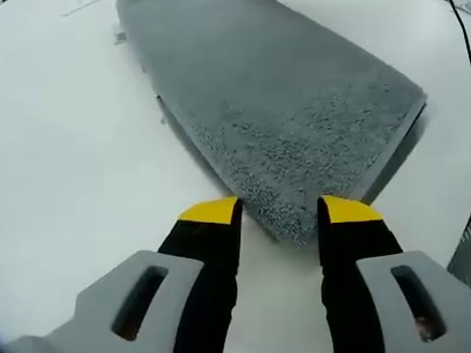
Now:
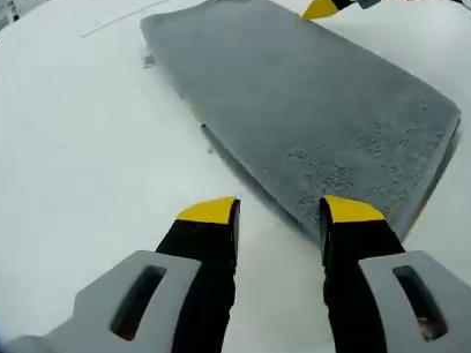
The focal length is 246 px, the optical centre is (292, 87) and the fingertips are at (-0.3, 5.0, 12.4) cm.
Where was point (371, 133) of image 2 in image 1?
[324, 110]
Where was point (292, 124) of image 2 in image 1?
[241, 96]
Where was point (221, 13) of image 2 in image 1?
out of view
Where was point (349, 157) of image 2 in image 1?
[295, 132]
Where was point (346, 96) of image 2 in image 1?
[300, 70]
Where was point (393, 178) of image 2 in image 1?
[343, 157]
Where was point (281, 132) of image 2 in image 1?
[229, 103]
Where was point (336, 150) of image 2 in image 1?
[283, 125]
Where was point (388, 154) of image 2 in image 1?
[340, 132]
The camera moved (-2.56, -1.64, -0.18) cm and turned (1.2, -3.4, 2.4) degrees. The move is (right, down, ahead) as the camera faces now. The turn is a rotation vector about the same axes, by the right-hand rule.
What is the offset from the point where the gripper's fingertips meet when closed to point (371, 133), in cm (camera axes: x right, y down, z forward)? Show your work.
Same point in image 1: (324, 110)
Lens distortion: too large to triangulate
Estimated depth ≈ 18.2 cm
Right of the camera ≈ 6.1 cm
Down from the camera ≈ 3.5 cm
From the fingertips = (right, down, depth) - fingertips = (6.1, 3.5, 18.2) - (-0.3, 5.0, 12.4) = (6.4, -1.5, 5.8) cm
Between the fingers? no
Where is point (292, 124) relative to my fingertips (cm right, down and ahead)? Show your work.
Same point in image 1: (241, 96)
Lens distortion: small
With the camera's turn undone = (241, 96) rotated by (-1.2, 3.4, -2.4) degrees = (257, 103)
Shift in x = 257 - 292 = -35 px
Pixels from centre = 257 - 292 = -35 px
Depth = (focal length × move right - pixels from centre × move ahead) / shift = (246 × (-2.56) - (-35) × (-0.18)) / (-35) = (-629.76 - 6.3) / (-35) = -636.06 / (-35) = 18.2 cm
Right of the camera = (x - centre x) × depth / focal length = (292 - 292) × 18.2 / 246 = 0.0 cm
Down from the camera = (y - centre y) × depth / focal length = (124 - 87) × 18.2 / 246 = 2.7 cm
From the fingertips = (right, down, depth) - fingertips = (0.0, 2.7, 18.2) - (-0.3, 5.0, 12.4) = (0.3, -2.3, 5.8) cm
Between the fingers? no
